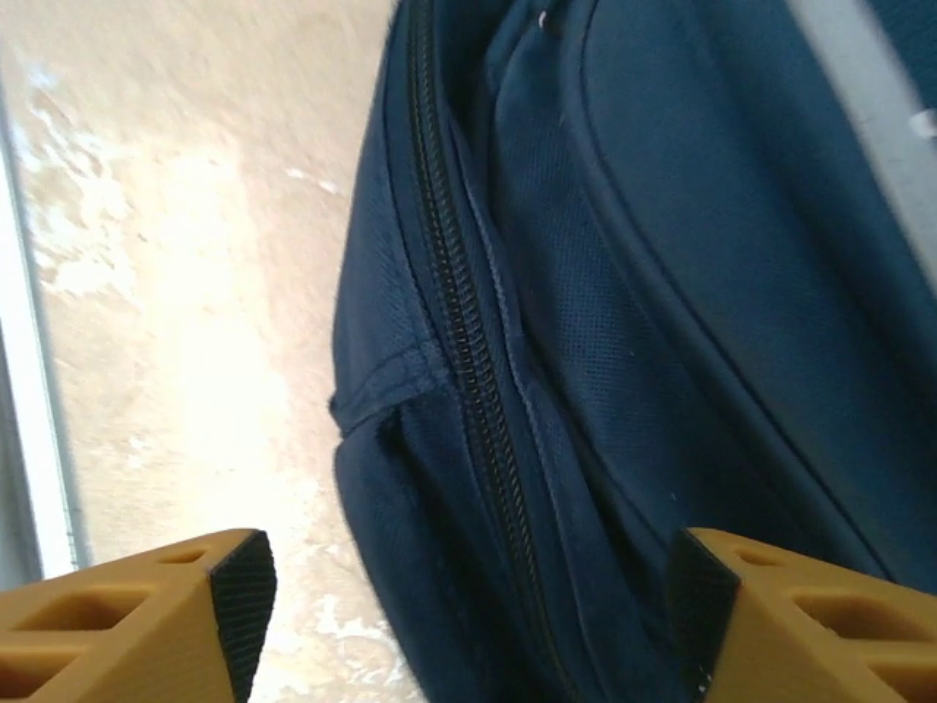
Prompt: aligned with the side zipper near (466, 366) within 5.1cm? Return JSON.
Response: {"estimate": true}

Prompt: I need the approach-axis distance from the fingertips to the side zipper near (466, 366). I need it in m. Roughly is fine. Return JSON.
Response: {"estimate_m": 0.03}

